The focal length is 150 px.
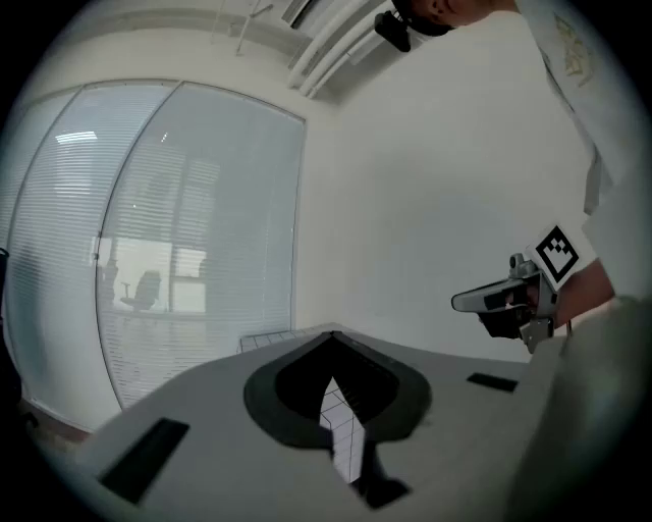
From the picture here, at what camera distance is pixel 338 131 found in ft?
3.797

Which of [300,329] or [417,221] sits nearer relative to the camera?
[417,221]

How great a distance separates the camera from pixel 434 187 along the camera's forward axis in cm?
55.2

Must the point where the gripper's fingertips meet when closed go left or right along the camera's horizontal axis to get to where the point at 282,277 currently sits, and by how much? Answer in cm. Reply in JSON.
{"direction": "left", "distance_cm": 26.1}

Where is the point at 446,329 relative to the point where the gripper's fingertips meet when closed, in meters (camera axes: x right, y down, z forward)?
(0.437, 0.213, 0.350)

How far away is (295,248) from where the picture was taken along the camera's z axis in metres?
0.890

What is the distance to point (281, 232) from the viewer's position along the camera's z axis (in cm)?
85.5

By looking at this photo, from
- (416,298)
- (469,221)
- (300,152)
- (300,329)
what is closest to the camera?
(469,221)

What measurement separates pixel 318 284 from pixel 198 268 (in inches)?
26.18

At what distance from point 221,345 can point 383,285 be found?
0.856 meters

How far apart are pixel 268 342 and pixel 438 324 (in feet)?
2.424

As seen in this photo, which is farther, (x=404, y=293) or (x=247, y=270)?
(x=247, y=270)

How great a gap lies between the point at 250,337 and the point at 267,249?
0.469 metres

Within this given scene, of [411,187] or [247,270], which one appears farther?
[247,270]

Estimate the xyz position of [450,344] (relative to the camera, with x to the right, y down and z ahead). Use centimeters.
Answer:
(44.9, 31.2, 42.8)

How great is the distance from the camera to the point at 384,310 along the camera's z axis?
2.306 ft

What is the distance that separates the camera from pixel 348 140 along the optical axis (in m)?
1.035

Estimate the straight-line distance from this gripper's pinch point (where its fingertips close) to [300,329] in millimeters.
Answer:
826

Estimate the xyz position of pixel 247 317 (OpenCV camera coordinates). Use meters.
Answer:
(-0.412, 0.301, 0.703)

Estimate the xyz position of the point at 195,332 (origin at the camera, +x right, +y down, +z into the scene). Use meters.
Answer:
(-0.619, 0.347, 0.543)

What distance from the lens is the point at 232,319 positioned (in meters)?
0.660

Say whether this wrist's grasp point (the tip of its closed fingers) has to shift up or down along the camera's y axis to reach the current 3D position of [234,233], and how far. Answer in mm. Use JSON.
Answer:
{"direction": "up", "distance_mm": 179}

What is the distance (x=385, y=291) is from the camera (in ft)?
2.342

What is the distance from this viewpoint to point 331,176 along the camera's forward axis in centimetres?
110.6

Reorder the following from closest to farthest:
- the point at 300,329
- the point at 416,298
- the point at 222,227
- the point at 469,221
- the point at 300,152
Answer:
the point at 469,221
the point at 416,298
the point at 222,227
the point at 300,329
the point at 300,152

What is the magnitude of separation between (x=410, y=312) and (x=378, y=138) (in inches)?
40.52

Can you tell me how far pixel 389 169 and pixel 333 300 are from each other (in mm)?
870
